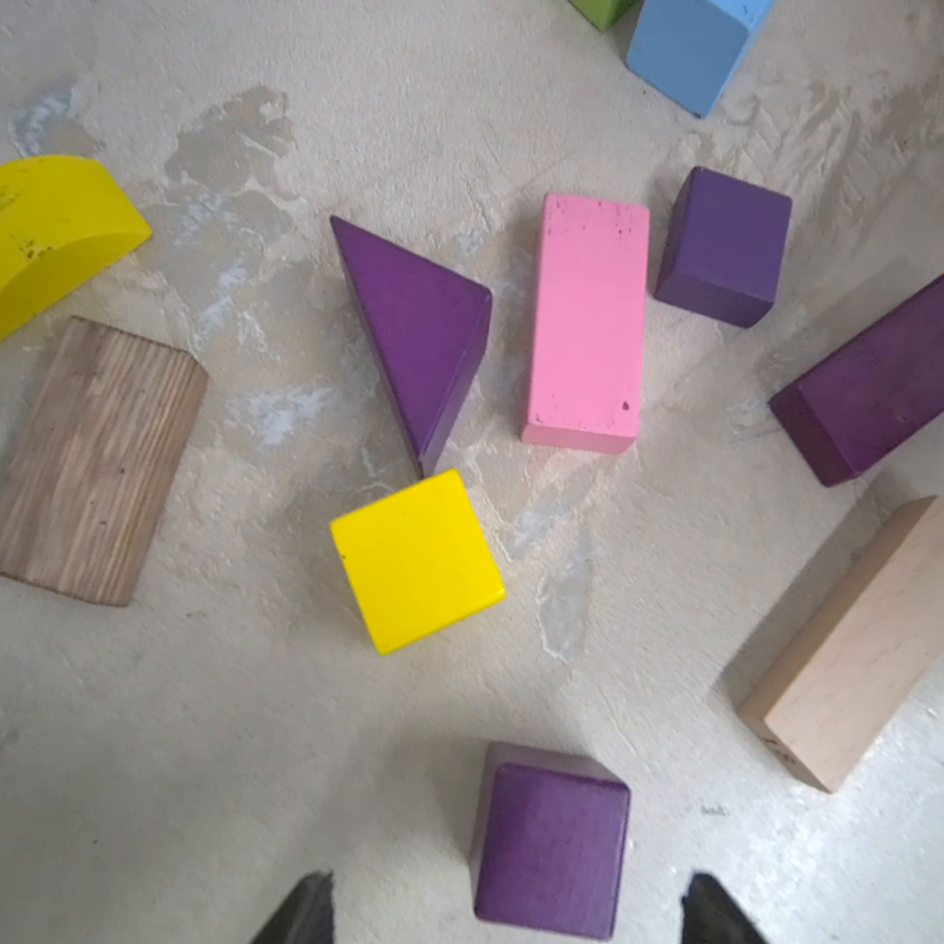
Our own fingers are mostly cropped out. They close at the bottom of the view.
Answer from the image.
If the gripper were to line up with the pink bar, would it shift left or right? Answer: right
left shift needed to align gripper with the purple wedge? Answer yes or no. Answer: yes
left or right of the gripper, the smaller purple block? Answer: right
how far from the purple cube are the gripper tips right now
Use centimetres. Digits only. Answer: 3.6
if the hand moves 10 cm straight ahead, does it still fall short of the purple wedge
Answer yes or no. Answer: no
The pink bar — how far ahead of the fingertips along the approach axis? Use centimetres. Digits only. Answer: 10.5
